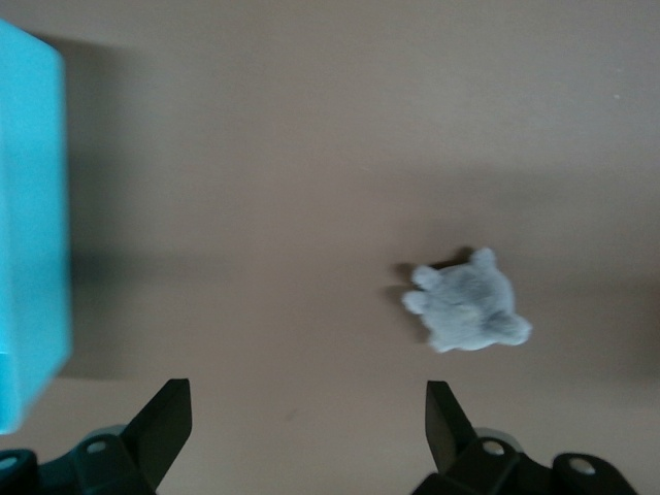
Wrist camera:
The gripper needs to line up with the blue container seen at <35, 320>; what side-to-side move does that take? Roughly is fine.
=> left: 0.24 m
My fingers vs the small grey plush toy seen at <464, 303>: how far apart, left to right? Roughly is fine.
=> right: 0.14 m
what is distance of the blue container seen at <35, 320> to the camera
Roughly is fine.
=> about 0.34 m
